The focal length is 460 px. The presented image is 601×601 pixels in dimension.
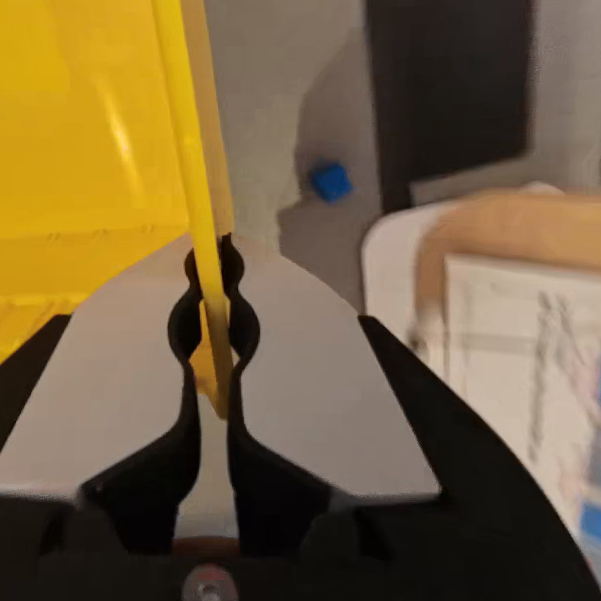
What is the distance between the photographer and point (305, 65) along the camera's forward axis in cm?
31.1

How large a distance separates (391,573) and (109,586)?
3.1 centimetres

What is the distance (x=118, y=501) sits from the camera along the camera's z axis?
0.210ft

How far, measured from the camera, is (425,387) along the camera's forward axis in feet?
0.281

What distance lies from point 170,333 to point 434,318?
0.632 ft

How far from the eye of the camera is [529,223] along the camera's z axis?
0.698 feet

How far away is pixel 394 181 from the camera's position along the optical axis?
0.365m

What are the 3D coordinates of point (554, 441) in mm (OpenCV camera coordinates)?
(116, 65, 251)

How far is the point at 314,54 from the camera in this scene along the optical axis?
0.310 meters

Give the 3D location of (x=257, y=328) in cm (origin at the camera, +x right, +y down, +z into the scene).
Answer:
(-0.9, 0.5, 9.3)

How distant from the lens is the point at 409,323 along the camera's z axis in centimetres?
41.7

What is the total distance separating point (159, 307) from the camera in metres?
0.093

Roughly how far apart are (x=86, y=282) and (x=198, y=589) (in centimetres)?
14.7

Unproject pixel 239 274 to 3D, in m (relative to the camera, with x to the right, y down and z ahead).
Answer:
(-0.015, -0.007, 0.110)

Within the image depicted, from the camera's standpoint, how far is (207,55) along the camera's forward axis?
0.127m

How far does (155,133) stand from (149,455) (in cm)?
14.9
